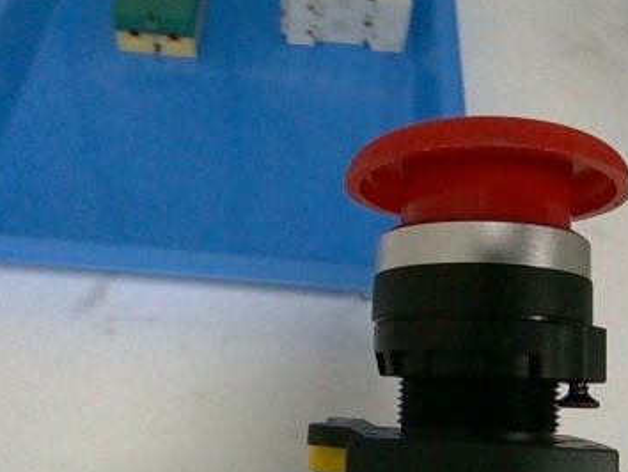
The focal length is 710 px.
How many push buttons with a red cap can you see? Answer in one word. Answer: One
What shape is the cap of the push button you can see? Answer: It is a wide, round mushroom shape with a rim that overhangs its stem.
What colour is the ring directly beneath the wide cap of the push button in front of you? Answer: Silver grey.
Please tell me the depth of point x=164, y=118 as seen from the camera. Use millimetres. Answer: Along the camera's viewing axis, point x=164, y=118 is 408mm out.
